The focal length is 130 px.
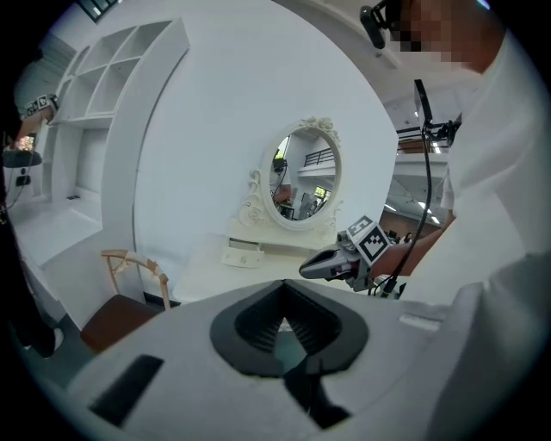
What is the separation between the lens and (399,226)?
14.668ft

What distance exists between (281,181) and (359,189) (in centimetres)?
65.5

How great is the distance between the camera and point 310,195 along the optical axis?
881 mm

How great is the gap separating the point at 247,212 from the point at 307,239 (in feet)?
1.464

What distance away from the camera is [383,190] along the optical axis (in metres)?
1.053

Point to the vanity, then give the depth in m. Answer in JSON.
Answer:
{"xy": [249, 268], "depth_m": 0.568}

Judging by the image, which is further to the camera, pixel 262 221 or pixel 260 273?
pixel 262 221

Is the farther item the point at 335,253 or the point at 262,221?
the point at 262,221

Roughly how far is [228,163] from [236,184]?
130 millimetres

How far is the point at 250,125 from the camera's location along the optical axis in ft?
2.087

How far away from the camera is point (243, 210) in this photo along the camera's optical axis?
2.339 feet

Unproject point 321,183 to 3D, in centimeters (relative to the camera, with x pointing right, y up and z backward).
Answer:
(30.5, 25.5, -88.2)

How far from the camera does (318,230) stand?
0.903m

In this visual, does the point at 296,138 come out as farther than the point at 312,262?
Yes

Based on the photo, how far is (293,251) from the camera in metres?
0.847

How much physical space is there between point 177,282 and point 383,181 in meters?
1.609

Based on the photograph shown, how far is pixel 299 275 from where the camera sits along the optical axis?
62.9cm

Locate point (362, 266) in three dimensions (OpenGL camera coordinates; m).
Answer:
(0.170, -0.096, -0.230)
